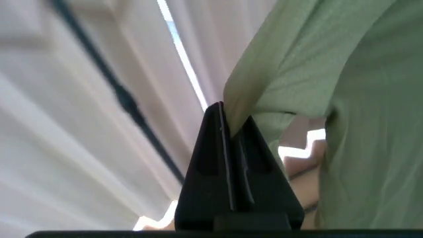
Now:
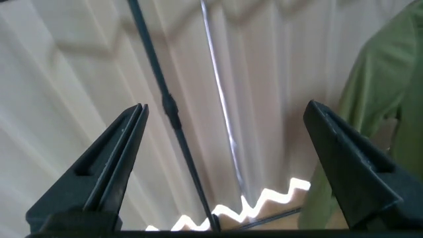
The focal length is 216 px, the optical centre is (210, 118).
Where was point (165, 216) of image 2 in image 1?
[155, 205]
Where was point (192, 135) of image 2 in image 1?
[168, 121]
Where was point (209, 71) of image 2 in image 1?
[172, 47]
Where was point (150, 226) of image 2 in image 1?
[142, 217]
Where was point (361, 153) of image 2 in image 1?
on the gripper
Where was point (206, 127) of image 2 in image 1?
[181, 110]
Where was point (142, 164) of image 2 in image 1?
[117, 160]
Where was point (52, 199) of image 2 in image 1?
on the gripper
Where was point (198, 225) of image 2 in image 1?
hidden
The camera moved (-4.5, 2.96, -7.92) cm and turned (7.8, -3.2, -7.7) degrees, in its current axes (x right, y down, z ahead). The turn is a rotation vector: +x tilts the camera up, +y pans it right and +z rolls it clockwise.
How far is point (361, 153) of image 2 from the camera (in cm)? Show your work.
In image 1: it moves with the camera, so can't triangulate
Depth by eye ≈ 10.8 cm
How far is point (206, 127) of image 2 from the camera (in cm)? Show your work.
In image 1: (181, 110)
Lens distortion: small
Corrected for the turn = (181, 110) rotated by (-7.8, 3.2, 7.7) degrees = (192, 136)
Shift in x = 192 − 206 = -14 px
Pixels from centre = 192 − 210 = -18 px
Depth = (focal length × move right − pixels from centre × move ahead) / shift = (216 × (-4.5) − (-18) × (-7.92)) / (-14) = (-972 − 142.56) / (-14) = -1114.56 / (-14) = 79.6 cm
